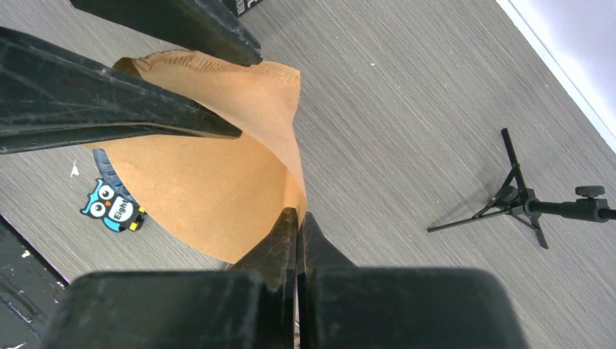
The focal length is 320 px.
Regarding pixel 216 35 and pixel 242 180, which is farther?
pixel 242 180

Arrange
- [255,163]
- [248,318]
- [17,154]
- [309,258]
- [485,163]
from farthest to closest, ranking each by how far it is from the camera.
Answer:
[485,163]
[17,154]
[255,163]
[309,258]
[248,318]

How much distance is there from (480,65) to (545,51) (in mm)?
108

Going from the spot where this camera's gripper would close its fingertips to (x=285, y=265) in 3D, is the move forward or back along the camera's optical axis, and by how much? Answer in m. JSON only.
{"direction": "back", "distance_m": 0.068}

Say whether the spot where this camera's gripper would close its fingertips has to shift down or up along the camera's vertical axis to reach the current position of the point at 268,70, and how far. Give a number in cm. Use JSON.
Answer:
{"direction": "up", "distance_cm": 6.5}

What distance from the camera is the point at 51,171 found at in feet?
1.284

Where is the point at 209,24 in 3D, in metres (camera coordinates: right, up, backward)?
(-0.028, 0.045, -0.092)

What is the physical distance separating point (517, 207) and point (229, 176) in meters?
0.394

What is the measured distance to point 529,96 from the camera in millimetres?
468

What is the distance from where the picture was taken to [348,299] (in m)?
0.032

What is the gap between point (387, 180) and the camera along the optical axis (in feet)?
1.455

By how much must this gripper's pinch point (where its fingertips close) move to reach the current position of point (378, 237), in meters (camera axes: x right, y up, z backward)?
(0.108, -0.065, -0.293)

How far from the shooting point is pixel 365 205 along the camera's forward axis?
44.0 centimetres

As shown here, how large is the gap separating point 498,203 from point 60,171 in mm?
583

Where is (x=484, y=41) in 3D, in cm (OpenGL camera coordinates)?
(26.5, 20.2, -45.8)

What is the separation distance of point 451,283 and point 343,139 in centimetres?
40.9

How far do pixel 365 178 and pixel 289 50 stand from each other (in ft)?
0.669

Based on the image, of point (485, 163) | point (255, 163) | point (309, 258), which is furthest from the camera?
point (485, 163)

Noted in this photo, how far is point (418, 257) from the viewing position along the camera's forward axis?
449mm

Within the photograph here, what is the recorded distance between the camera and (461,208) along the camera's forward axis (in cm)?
45.6

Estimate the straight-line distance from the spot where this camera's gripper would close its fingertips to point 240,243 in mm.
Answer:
30

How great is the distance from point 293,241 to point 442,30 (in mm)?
466

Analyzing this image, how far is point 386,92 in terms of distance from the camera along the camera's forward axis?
0.442 metres

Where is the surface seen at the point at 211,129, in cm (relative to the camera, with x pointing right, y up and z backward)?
(-2.9, 1.6, -9.9)

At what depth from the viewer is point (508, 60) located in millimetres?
463

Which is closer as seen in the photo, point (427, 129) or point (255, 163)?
point (255, 163)

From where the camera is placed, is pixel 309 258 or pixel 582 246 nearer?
pixel 309 258
